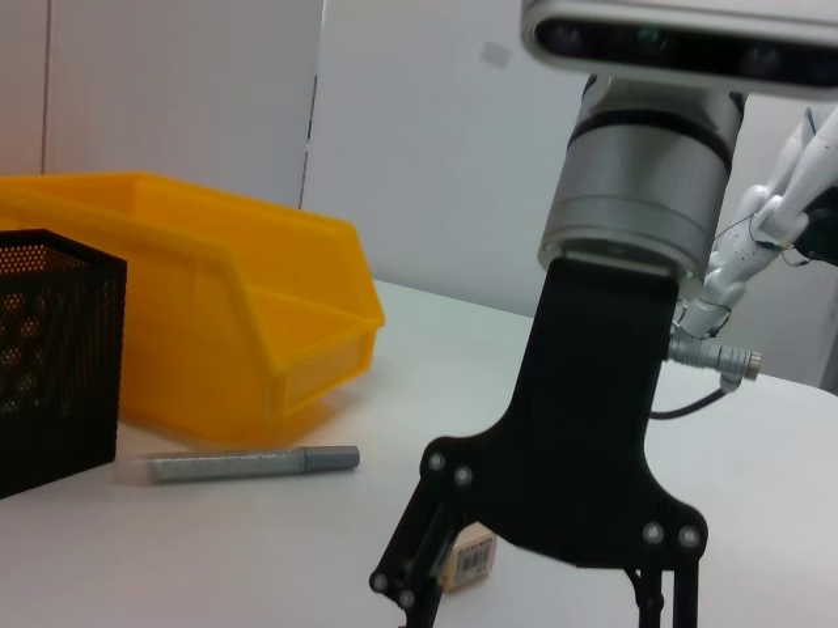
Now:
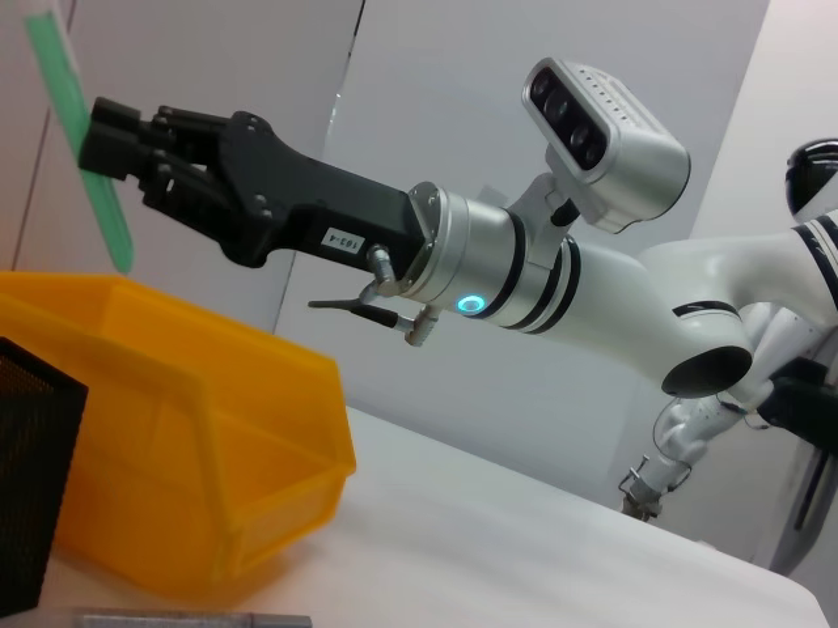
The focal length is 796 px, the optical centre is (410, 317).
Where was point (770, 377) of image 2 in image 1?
[804, 210]
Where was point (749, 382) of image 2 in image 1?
[783, 218]
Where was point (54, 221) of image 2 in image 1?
[72, 124]
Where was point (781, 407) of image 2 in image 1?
[816, 239]
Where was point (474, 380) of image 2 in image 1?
[497, 239]
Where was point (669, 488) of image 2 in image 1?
[711, 333]
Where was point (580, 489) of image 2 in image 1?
hidden
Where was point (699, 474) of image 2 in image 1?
[741, 317]
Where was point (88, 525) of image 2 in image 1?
[150, 389]
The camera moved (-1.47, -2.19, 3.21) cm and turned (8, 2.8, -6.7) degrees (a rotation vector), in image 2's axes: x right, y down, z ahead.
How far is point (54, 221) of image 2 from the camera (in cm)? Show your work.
In image 1: (72, 124)
Lens distortion: small
Corrected for the turn = (72, 124) rotated by (-8, -2.8, 6.7) degrees = (54, 196)
Shift in y = 196 - 221 = -25 px
Pixels from centre = 196 - 317 = -121 px
Depth = (focal length * move down - pixels from centre * move ahead) / shift = (796 * (-2.19) - (-121) * 3.21) / (-25) = (-1743.24 - (-388.41)) / (-25) = -1354.83 / (-25) = 54.2 cm
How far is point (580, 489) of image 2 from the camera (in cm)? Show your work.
In image 1: hidden, so can't triangulate
Depth ≈ 85.2 cm
